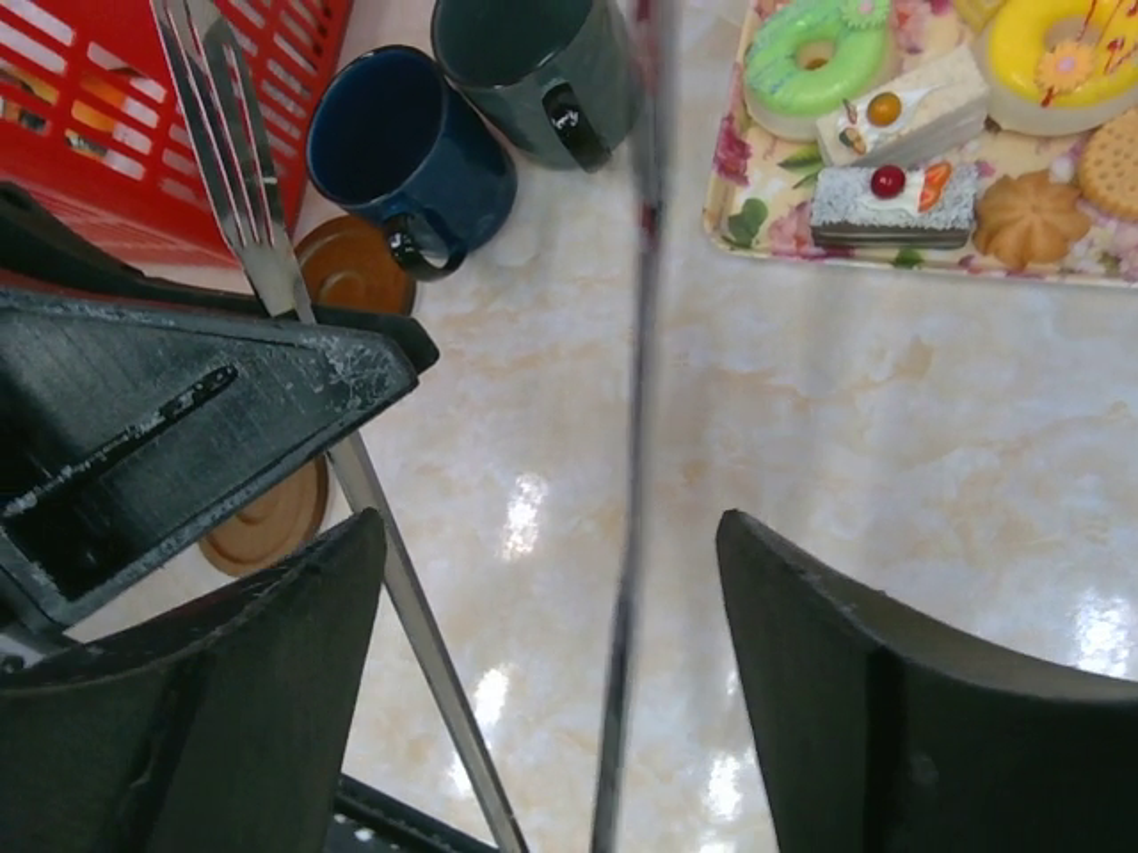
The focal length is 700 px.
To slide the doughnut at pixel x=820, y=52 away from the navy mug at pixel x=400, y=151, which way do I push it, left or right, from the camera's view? Right
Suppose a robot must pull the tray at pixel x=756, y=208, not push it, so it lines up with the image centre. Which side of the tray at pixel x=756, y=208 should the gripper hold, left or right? Left
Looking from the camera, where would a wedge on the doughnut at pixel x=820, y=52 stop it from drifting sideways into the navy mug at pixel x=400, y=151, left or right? Left
